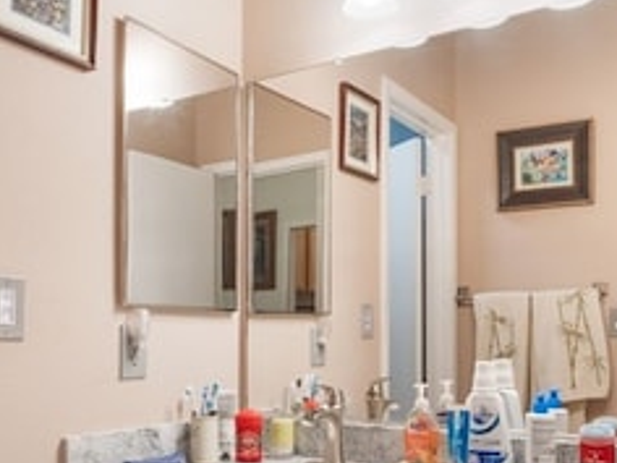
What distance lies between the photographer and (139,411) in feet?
5.40

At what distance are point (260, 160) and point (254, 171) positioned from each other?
0.03m

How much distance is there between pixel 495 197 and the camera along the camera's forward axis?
1.60 m

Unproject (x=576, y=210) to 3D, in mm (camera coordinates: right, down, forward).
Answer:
(595, -37, 1494)

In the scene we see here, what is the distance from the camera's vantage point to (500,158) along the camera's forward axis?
161 centimetres

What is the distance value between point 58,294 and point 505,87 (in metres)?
1.12

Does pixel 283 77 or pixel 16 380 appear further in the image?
pixel 283 77

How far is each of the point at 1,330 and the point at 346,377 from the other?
85 cm

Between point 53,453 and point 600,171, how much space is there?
1348mm

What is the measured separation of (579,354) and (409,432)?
0.43 metres

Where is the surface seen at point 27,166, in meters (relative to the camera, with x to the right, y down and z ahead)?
(-0.59, -0.12, 1.50)

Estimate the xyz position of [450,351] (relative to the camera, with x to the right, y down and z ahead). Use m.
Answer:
(0.35, 0.30, 1.62)

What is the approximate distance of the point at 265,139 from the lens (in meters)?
2.02

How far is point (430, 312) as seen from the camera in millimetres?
1673

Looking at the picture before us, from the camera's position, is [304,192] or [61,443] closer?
[61,443]

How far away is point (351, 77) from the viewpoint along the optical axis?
188cm

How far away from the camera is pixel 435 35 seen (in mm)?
1748

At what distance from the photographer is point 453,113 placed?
170 centimetres

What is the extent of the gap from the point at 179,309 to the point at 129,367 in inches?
8.4

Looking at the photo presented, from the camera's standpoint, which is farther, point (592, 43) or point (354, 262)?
point (354, 262)

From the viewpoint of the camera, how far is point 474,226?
1632 mm
